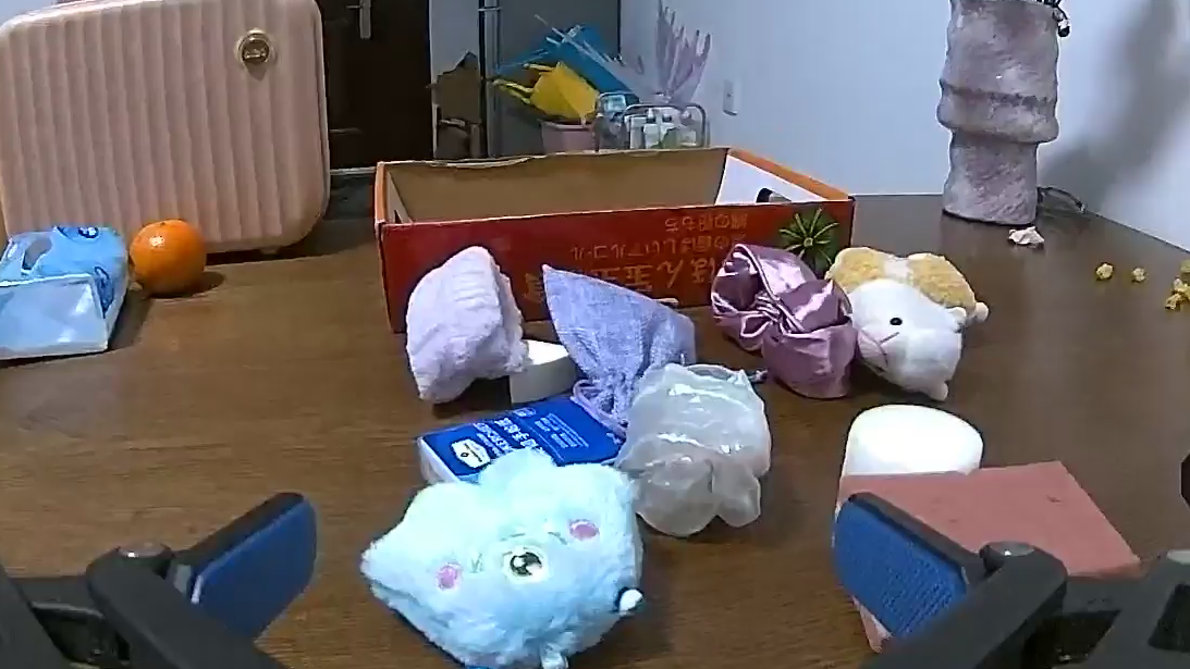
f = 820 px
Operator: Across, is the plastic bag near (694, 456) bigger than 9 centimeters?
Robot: No.
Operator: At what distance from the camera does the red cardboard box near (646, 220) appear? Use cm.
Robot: ~52.1 centimeters.
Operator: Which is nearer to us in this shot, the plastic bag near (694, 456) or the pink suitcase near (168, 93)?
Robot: The plastic bag.
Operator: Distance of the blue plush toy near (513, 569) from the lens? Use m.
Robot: ~0.242 meters.
